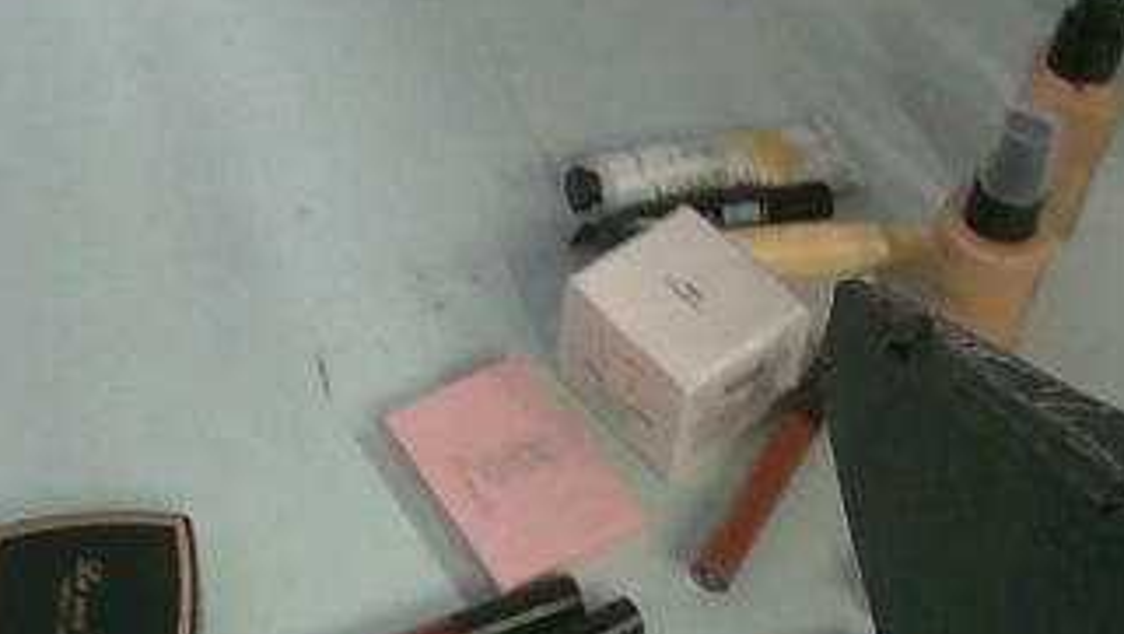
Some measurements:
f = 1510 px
- Counting the pink palette and the compact, how many lie further left in the image than the compact: none or one?
- None.
- If a sheet slid horizontally across the camera's lens and covered the pink palette before the compact, which side did it come in from, right or left?
- Right.
- Does a band rising from the image's bottom edge touch the compact before it touches the pink palette?
- Yes.
